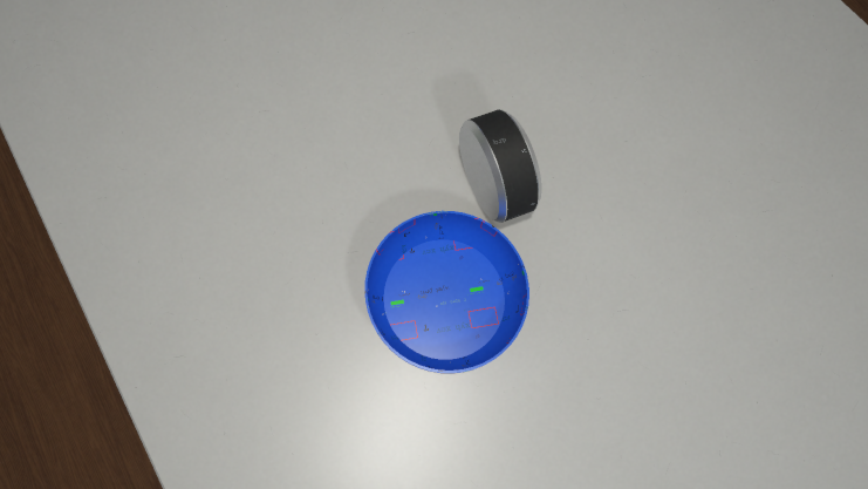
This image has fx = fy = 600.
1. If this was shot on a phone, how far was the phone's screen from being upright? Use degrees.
Approximately 73°
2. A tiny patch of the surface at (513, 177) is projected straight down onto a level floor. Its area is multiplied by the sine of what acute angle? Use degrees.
Approximately 54°
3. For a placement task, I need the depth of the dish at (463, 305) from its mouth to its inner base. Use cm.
Approximately 3.4 cm
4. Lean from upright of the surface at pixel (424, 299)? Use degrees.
Approximately 90°
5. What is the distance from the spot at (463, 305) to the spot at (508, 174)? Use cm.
Approximately 11.4 cm
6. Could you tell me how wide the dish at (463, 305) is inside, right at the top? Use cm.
Approximately 11.9 cm
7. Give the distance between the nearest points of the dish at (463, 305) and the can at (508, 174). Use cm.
Approximately 0.6 cm
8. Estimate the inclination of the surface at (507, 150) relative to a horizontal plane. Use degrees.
Approximately 8°
